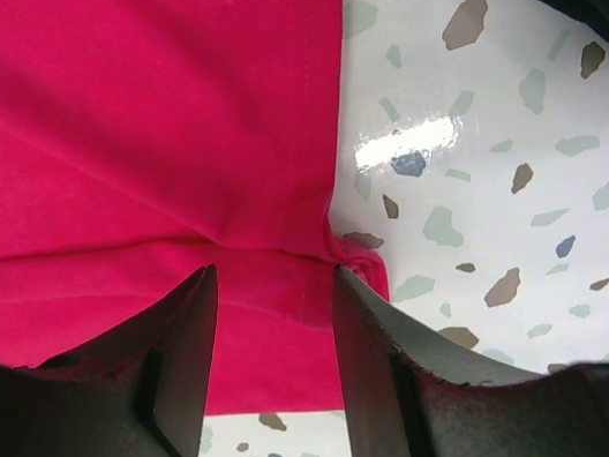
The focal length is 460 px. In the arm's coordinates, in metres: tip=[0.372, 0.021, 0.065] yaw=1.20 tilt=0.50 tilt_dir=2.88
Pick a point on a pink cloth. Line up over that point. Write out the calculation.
Pink cloth: pixel (118, 102)
Going straight down, the gripper lands at: (280, 223)
Gap right in the image: about -0.065 m
Gap up in the image: about 0.050 m
Image right, in the arm's axes = (cos(yaw), sin(yaw)) = (cos(1.20), sin(1.20)) = (0.362, 0.932)
Image up, in the arm's axes = (-sin(yaw), cos(yaw)) = (-0.932, 0.362)
Move = gap right * image right + gap up * image up = -0.065 * (0.362, 0.932) + 0.050 * (-0.932, 0.362) = (-0.070, -0.042) m
Target = tip + move = (0.372, 0.021) + (-0.070, -0.042) = (0.302, -0.021) m
Length of the move = sqrt((-0.070)^2 + (-0.042)^2) = 0.082 m
Lined up before the move (within 0.02 m)? 0.082 >= 0.02, so no
